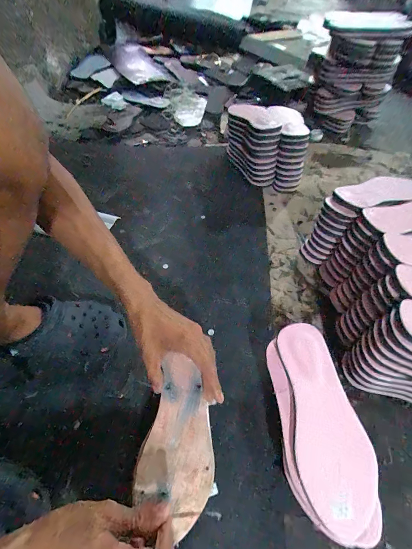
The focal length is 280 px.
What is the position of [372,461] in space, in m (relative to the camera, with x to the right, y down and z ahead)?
(0.203, 0.228, 0.337)

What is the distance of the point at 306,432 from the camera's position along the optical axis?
14.64 inches

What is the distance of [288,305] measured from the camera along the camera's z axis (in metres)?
0.581

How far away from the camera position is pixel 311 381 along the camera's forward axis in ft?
1.295

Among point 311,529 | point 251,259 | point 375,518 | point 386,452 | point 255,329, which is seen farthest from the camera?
point 251,259

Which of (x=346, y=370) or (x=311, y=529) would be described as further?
(x=346, y=370)

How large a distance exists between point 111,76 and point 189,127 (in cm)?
54.4

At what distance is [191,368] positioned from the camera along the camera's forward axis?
412 mm

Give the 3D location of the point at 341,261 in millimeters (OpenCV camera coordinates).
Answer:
(280, -28, 575)

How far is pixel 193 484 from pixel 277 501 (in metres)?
0.128

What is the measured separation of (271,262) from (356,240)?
0.607 ft

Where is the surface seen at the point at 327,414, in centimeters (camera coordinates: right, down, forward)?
(16.4, 18.8, 37.3)

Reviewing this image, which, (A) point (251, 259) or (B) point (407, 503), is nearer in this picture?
(B) point (407, 503)

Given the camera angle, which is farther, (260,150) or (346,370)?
(260,150)

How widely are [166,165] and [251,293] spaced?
25.49 inches

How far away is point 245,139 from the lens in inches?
30.66

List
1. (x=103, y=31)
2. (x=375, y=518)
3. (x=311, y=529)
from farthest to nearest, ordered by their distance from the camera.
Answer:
(x=103, y=31) → (x=311, y=529) → (x=375, y=518)

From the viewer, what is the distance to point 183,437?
369 mm

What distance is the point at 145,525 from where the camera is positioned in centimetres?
27.2

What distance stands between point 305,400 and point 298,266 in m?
0.330

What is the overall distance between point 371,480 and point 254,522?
6.30 inches

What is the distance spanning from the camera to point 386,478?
40.3 centimetres

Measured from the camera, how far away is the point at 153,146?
1.064 m
